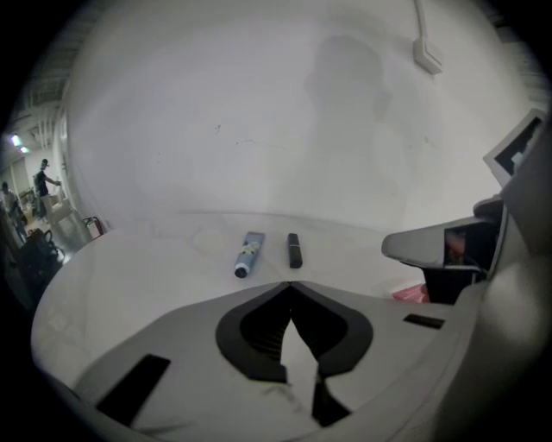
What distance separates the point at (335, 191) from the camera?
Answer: Maybe 31.4 cm.
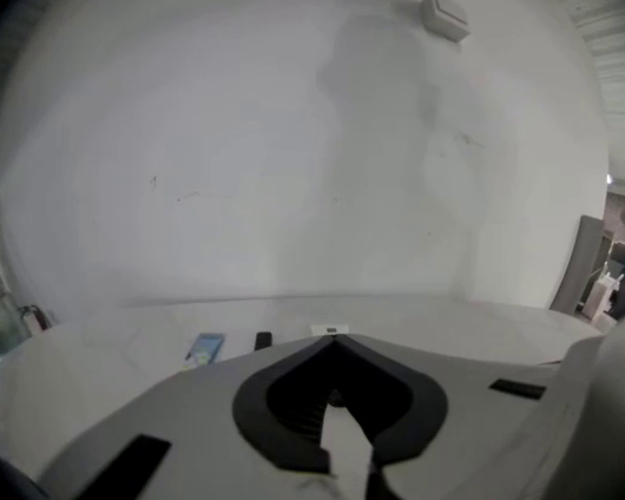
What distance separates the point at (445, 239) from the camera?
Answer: Maybe 28.5 cm.
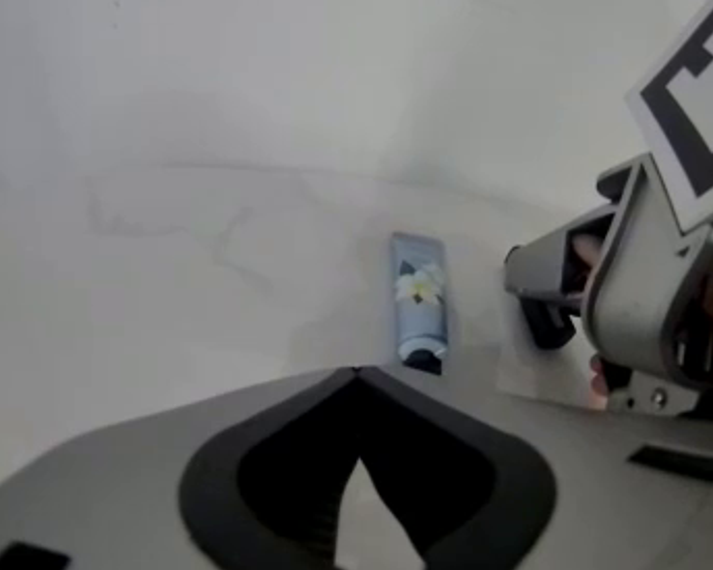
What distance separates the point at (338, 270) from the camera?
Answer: Maybe 19.2 cm.
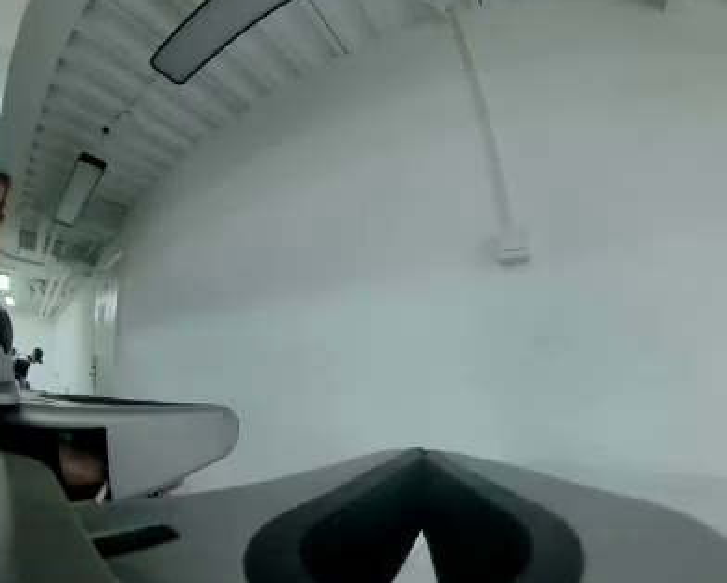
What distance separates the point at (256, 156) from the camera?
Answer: Maybe 134.9 cm.
